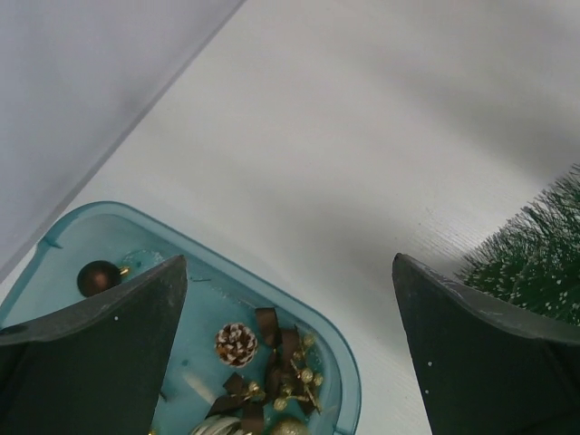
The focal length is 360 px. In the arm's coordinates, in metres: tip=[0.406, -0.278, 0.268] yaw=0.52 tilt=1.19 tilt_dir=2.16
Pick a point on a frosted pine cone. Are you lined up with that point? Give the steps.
Frosted pine cone: at (236, 342)
Where the gripper would land if lowered straight down: (331, 304)
Offset right in the picture ~ -0.096 m
Offset up in the picture ~ -0.038 m
Picture right, in the arm's axes = (cos(yaw), sin(yaw)) = (cos(0.52), sin(0.52)) = (0.868, 0.497)
Picture up, in the arm's axes = (-sin(yaw), cos(yaw)) = (-0.497, 0.868)
Move = offset right * picture right + offset up * picture up = -0.096 * (0.868, 0.497) + (-0.038) * (-0.497, 0.868) = (-0.064, -0.081) m
Target = tip + move = (0.406, -0.278) + (-0.064, -0.081) = (0.342, -0.359) m
Distance to move = sqrt((-0.064)**2 + (-0.081)**2) = 0.103 m
Lined up (within 0.02 m)? 0.103 >= 0.02, so no
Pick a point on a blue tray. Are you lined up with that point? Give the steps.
Blue tray: at (111, 231)
Where the gripper would land if lowered straight down: (331, 304)
Offset right in the picture ~ -0.245 m
Offset up in the picture ~ 0.081 m
Picture right, in the arm's axes = (cos(yaw), sin(yaw)) = (cos(0.52), sin(0.52)) = (0.868, 0.497)
Picture up, in the arm's axes = (-sin(yaw), cos(yaw)) = (-0.497, 0.868)
Move = offset right * picture right + offset up * picture up = -0.245 * (0.868, 0.497) + 0.081 * (-0.497, 0.868) = (-0.253, -0.051) m
Target = tip + move = (0.406, -0.278) + (-0.253, -0.051) = (0.153, -0.329) m
Distance to move = sqrt((-0.253)**2 + (-0.051)**2) = 0.258 m
Lined up (within 0.02 m)? 0.258 >= 0.02, so no
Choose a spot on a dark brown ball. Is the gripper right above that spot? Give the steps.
Dark brown ball: at (100, 275)
Where the gripper would land if lowered straight down: (331, 304)
Offset right in the picture ~ -0.262 m
Offset up in the picture ~ 0.032 m
Picture right, in the arm's axes = (cos(yaw), sin(yaw)) = (cos(0.52), sin(0.52)) = (0.868, 0.497)
Picture up, in the arm's axes = (-sin(yaw), cos(yaw)) = (-0.497, 0.868)
Move = offset right * picture right + offset up * picture up = -0.262 * (0.868, 0.497) + 0.032 * (-0.497, 0.868) = (-0.243, -0.102) m
Target = tip + move = (0.406, -0.278) + (-0.243, -0.102) = (0.163, -0.380) m
Distance to move = sqrt((-0.243)**2 + (-0.102)**2) = 0.264 m
Lined up (within 0.02 m)? 0.264 >= 0.02, so no
